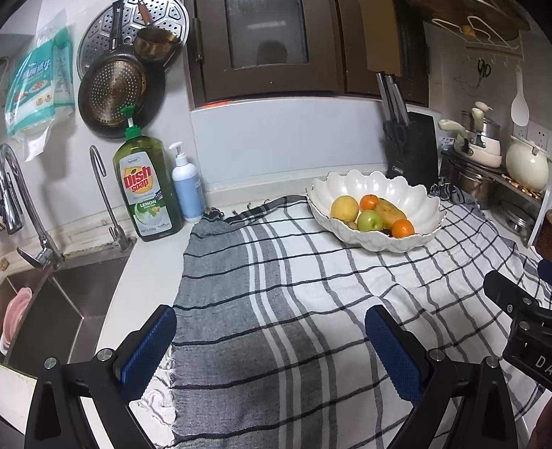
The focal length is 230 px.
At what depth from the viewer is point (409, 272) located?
1.060 feet

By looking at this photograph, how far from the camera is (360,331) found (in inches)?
9.78

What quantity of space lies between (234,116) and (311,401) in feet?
1.771

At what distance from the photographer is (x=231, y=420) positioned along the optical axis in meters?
0.161

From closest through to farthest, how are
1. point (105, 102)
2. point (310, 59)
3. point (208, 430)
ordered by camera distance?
1. point (208, 430)
2. point (105, 102)
3. point (310, 59)

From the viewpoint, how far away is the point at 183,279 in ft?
1.111

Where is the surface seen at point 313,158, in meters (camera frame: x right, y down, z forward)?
(0.099, -0.172, 0.578)

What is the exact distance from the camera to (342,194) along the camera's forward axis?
52.1 centimetres

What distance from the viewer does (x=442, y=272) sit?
31.2cm

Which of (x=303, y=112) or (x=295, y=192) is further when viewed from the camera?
(x=295, y=192)

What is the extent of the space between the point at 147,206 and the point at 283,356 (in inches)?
15.13

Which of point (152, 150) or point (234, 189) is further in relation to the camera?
point (234, 189)

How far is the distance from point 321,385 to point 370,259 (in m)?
0.229

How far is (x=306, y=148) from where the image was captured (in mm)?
558

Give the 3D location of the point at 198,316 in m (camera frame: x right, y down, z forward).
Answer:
(-0.105, 0.124, 0.279)

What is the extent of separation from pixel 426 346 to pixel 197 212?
503 millimetres

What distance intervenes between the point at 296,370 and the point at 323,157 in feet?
1.668

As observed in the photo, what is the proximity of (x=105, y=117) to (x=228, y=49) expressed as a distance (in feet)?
1.078

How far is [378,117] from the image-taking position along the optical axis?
544 mm

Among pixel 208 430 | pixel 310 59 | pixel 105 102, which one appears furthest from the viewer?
pixel 310 59

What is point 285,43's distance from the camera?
17.62 inches

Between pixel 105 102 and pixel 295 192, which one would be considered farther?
pixel 295 192

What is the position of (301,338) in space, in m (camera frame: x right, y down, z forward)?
(0.032, 0.136, 0.249)
